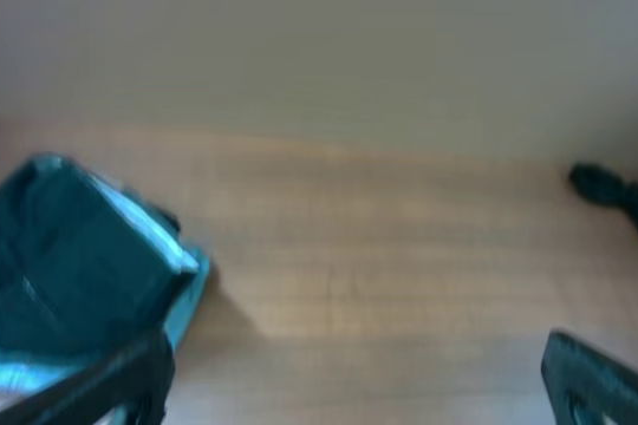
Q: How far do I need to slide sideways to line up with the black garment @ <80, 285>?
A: 24.8 cm left
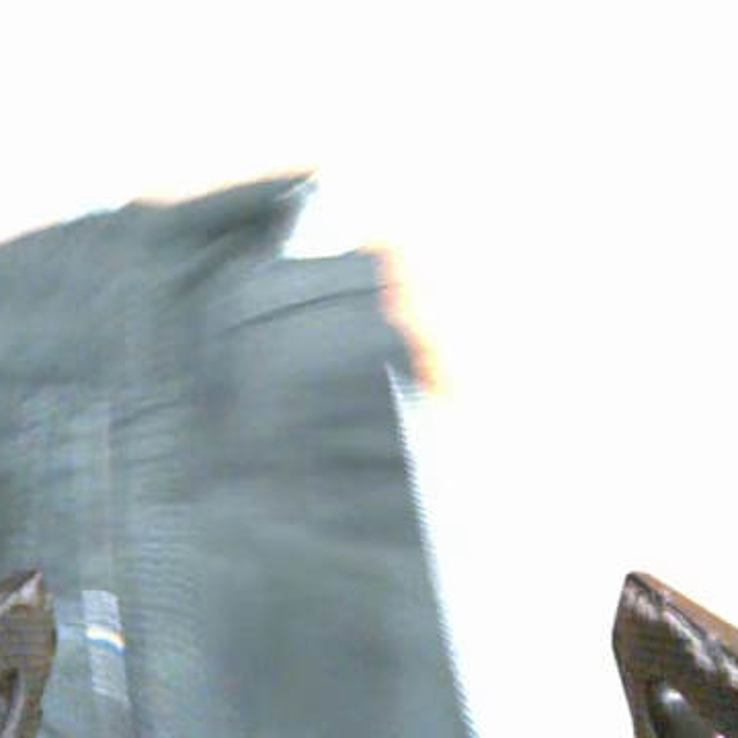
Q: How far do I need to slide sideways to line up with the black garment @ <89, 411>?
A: 6.8 cm left
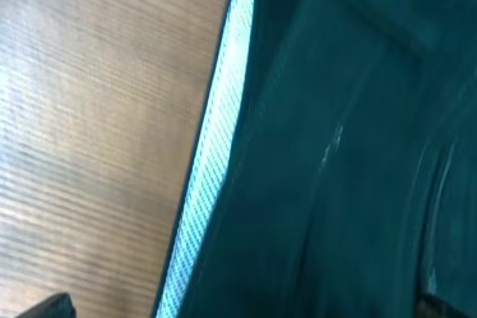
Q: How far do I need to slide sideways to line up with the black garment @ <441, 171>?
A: 9.6 cm right
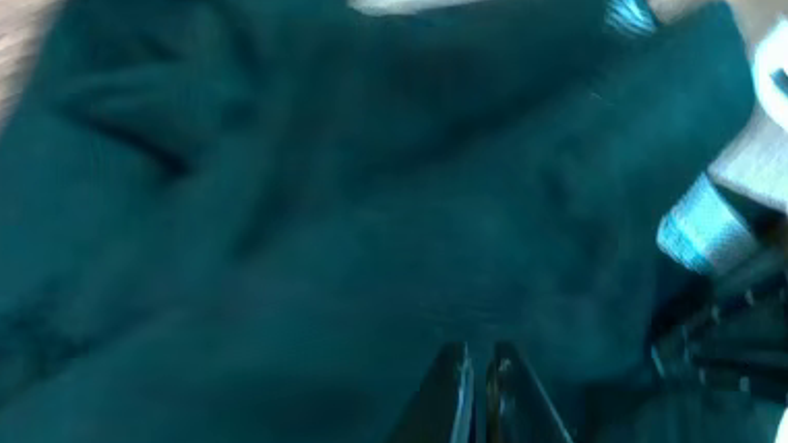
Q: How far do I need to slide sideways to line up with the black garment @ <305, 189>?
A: 5.8 cm left
